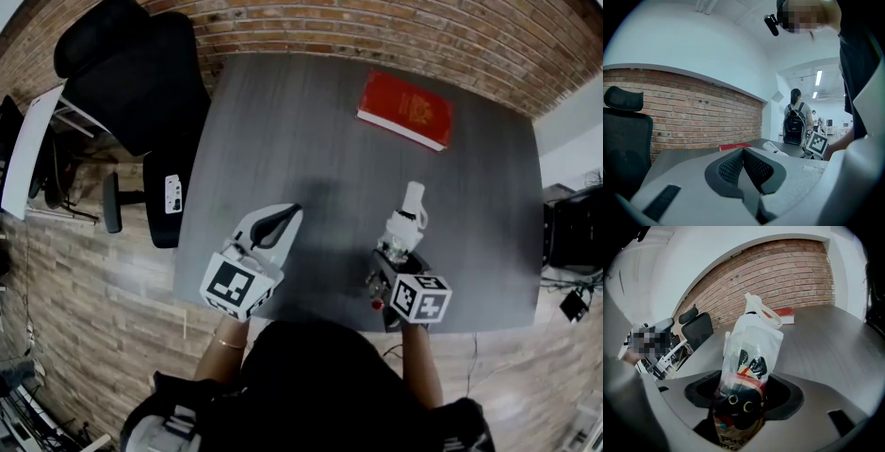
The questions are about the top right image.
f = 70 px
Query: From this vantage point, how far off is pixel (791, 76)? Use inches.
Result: 92.9 inches
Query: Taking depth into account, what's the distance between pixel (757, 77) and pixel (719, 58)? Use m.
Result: 0.705 metres
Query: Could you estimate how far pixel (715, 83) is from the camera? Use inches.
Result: 28.3 inches
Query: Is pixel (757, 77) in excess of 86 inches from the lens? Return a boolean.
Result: false
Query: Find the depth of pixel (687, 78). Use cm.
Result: 52.6 centimetres
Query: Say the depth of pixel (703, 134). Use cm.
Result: 63.3 centimetres
